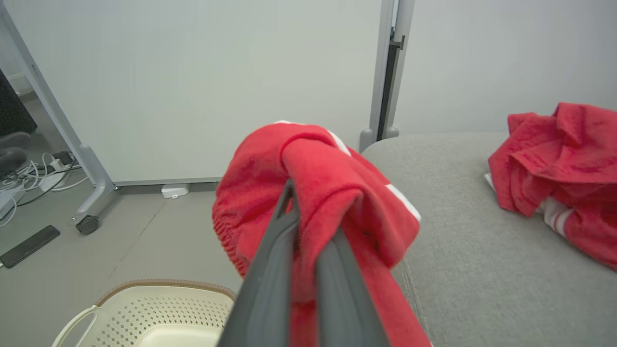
What's the z-distance of pixel 119,187 from the camera in metres? Answer: ~0.94 meters
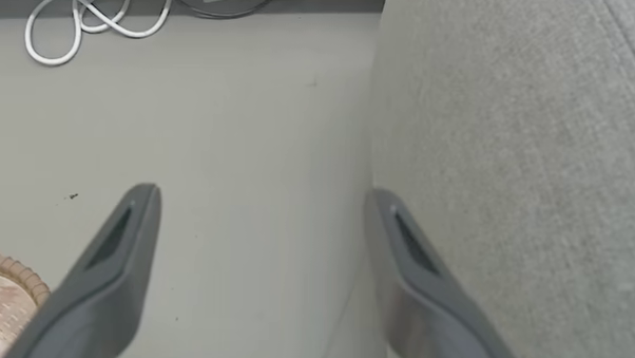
What's the z-distance of pixel 29,89 from the camera in metres? Answer: ~0.60 meters
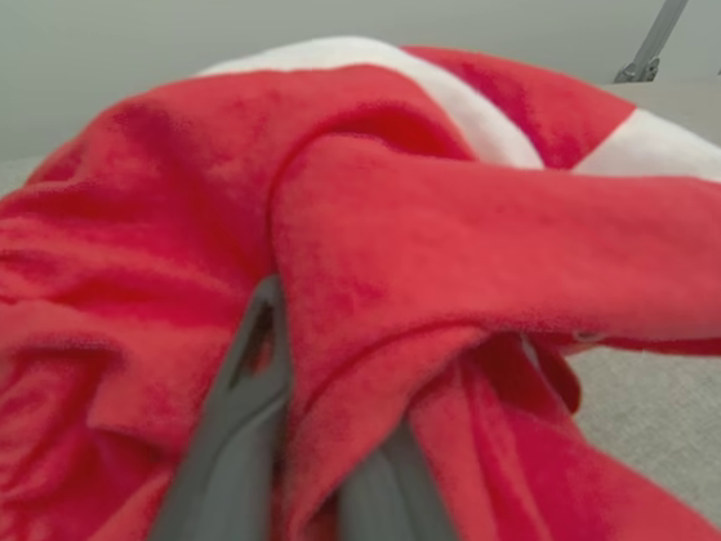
What's the z-distance of pixel 364,183 from the camera in metres? Answer: ~0.09 meters
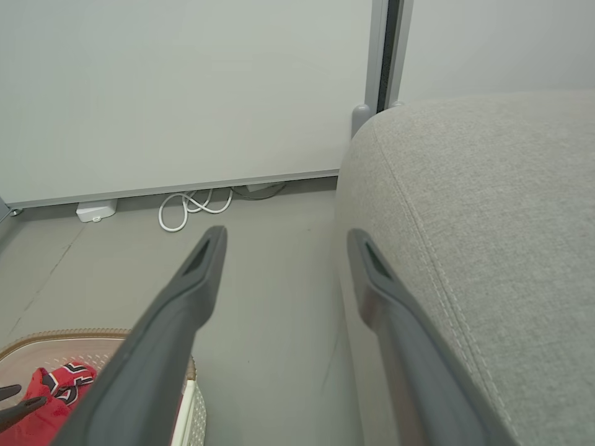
What's the z-distance of the white power block at pixel 96,210 from the camera in metres? Answer: ~0.78 meters
